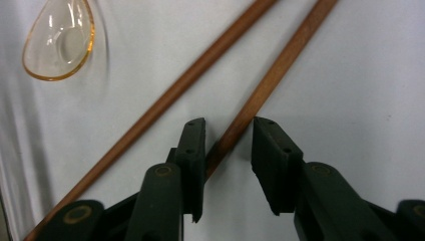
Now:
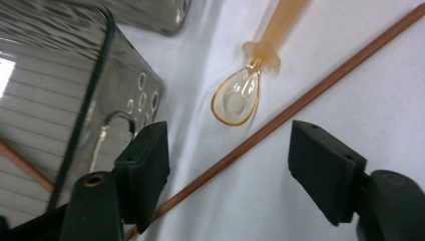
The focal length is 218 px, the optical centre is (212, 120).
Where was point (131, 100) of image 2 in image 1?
out of view
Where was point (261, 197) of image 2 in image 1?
[153, 153]
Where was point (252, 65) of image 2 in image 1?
out of view
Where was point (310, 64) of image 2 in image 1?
out of view
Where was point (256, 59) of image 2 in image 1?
out of view
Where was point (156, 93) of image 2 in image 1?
out of view
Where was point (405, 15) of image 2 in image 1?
out of view
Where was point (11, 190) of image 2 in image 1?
out of view
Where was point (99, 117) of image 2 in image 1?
out of view
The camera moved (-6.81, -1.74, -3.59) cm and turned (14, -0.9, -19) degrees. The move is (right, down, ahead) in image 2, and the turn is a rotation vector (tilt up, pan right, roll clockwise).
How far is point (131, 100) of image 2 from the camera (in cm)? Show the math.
Match in image 1: out of view, so can't triangulate
Estimated depth: about 10.9 cm
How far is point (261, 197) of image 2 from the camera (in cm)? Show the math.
Match in image 1: (153, 153)
Lens distortion: small
With the camera's turn undone = (153, 153) rotated by (-14, 0.9, 19) degrees = (136, 187)
Disparity in x = 136 - 261 = -125 px
Pixels from centre = 136 - 212 = -76 px
Depth = (focal length * move right - pixels from centre * move ahead) / disparity = (218 * (-6.81) - (-76) * (-3.59)) / (-125) = (-1484.58 - 272.84) / (-125) = -1757.42 / (-125) = 14.1 cm
